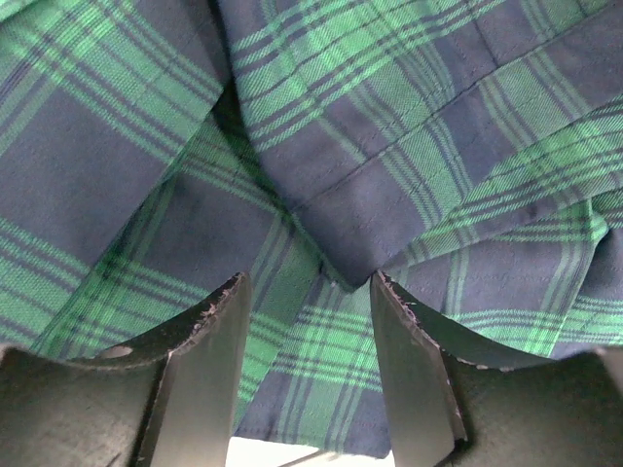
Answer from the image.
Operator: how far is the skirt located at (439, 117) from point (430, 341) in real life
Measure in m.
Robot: About 0.105 m.
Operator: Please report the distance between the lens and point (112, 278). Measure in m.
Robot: 0.143 m, roughly.
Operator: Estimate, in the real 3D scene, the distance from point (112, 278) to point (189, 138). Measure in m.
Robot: About 0.061 m apart.
